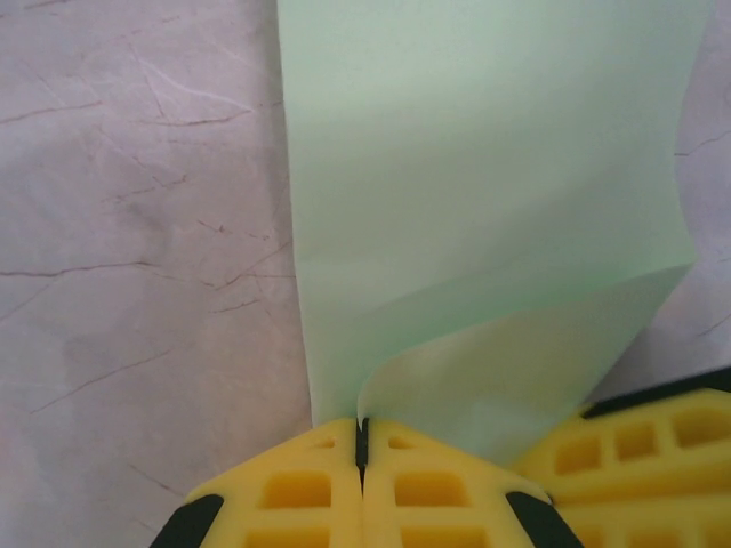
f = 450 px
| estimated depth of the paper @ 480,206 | 95 mm |
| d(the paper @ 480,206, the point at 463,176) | 7 mm |
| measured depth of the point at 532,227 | 99 mm |
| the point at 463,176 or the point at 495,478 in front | the point at 495,478 |
